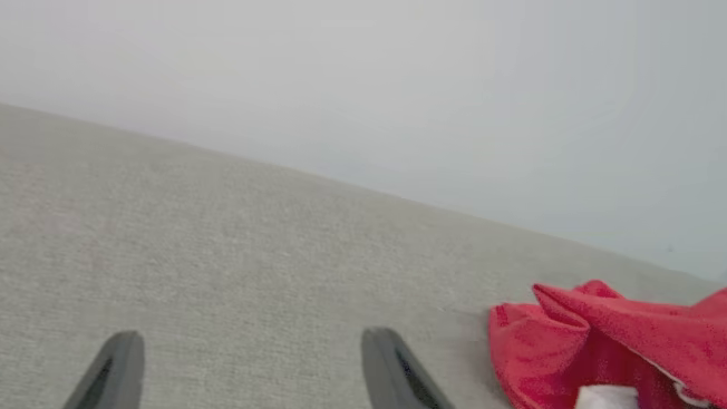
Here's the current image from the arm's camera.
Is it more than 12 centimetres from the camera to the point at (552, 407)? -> Yes.
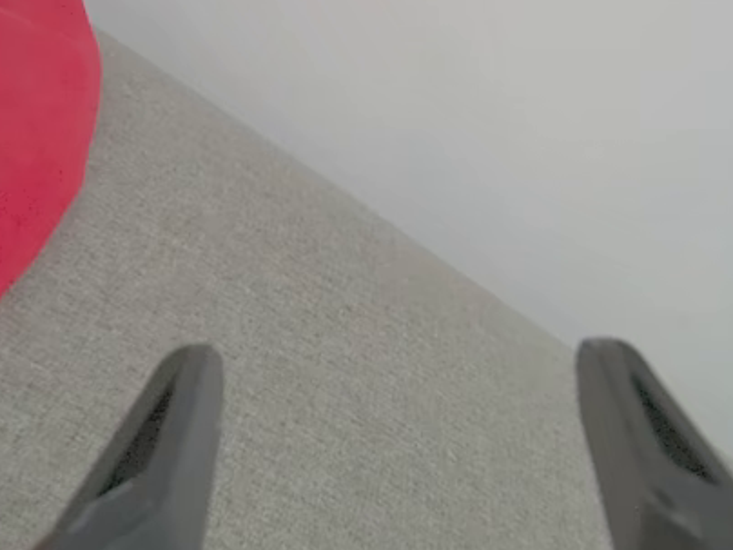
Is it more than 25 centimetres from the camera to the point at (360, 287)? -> Yes.
